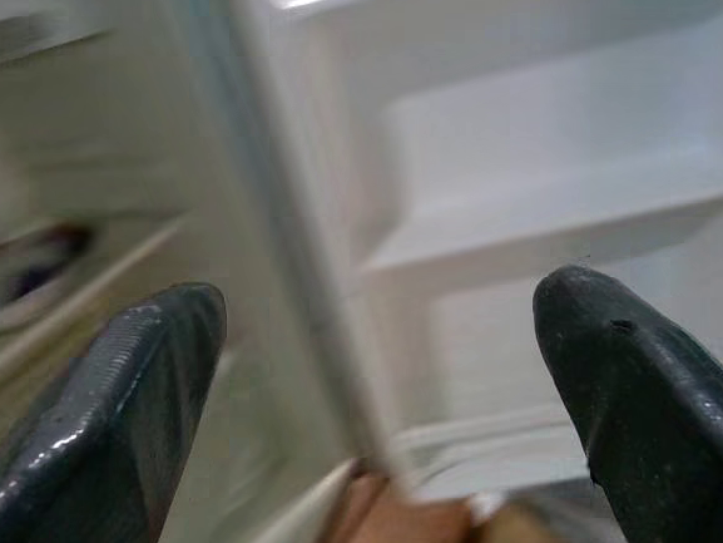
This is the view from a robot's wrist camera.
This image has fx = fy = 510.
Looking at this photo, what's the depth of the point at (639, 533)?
About 7.1 cm from the camera.

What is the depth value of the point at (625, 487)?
Approximately 7.3 cm.

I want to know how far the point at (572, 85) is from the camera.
Maybe 40.5 cm.

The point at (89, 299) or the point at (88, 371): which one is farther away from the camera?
The point at (89, 299), I'd say.

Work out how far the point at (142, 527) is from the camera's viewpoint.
Around 6.7 cm.

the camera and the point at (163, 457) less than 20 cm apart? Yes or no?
Yes

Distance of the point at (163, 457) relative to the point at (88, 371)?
Around 1.8 cm.

